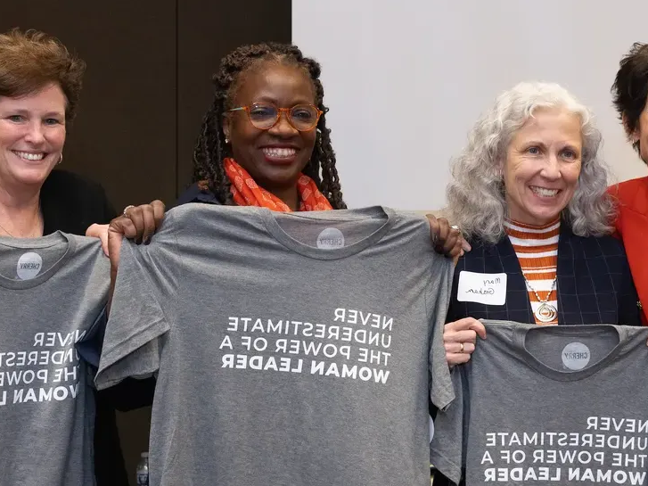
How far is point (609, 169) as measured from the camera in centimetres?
224

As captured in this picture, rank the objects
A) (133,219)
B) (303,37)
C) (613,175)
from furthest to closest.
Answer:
(303,37), (613,175), (133,219)

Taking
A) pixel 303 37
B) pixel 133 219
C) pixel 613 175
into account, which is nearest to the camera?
pixel 133 219

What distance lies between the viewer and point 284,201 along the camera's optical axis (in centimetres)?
211

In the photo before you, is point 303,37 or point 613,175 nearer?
point 613,175

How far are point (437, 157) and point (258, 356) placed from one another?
213 cm

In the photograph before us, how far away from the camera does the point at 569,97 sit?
2107mm

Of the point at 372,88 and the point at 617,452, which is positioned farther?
the point at 372,88

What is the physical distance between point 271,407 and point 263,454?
90mm

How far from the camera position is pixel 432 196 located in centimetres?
378

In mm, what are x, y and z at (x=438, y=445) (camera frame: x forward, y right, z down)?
(1883, 231, 410)

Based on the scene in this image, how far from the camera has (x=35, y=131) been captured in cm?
202

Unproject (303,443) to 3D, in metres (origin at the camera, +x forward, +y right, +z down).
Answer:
(1.77, -0.04, 0.38)

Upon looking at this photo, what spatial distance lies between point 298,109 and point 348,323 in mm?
521

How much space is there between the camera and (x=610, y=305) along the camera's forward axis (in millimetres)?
2014

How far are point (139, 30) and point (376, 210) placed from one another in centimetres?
257

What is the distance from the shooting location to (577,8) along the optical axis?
3742mm

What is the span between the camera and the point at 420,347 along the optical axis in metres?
1.85

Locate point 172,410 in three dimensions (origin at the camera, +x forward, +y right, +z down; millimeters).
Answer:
(1743, -284, 314)

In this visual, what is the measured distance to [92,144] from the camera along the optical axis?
13.5 ft

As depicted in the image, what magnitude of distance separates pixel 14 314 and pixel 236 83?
697 mm

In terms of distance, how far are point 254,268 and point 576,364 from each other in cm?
70

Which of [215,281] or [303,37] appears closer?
[215,281]
